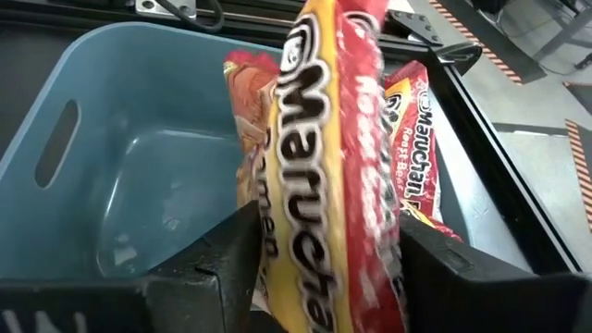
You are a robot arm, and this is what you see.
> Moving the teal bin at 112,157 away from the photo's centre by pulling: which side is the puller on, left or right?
left
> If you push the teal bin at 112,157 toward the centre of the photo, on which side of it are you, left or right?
left
